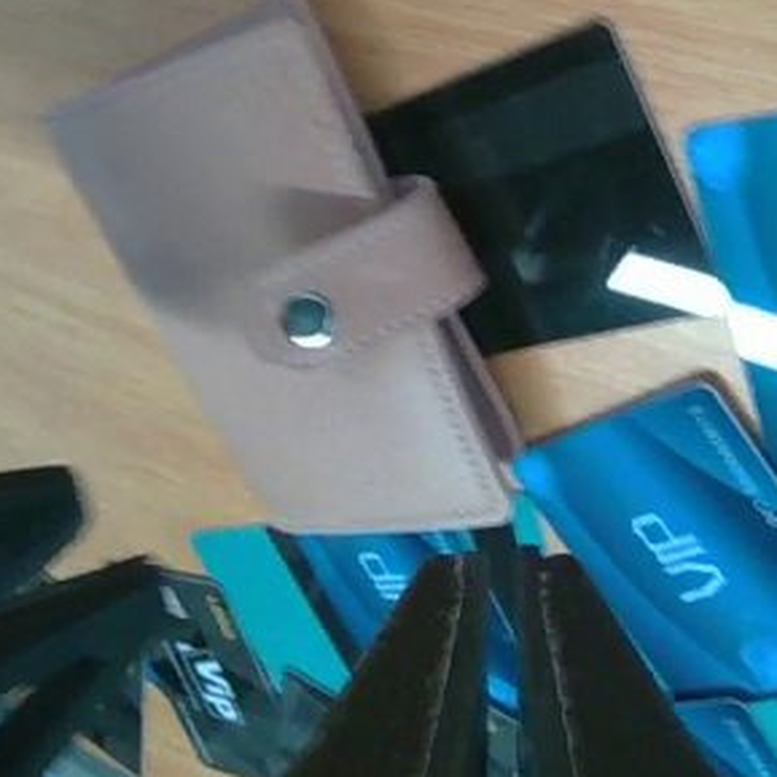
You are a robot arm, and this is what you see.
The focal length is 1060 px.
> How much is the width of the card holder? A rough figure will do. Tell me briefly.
The card holder measures 4 inches across.
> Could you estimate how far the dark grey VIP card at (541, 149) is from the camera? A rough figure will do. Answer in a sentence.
The estimated depth of the dark grey VIP card at (541, 149) from the camera is 7 inches.
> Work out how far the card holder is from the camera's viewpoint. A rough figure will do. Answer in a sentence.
In this image, the depth of the card holder is roughly 7 inches.
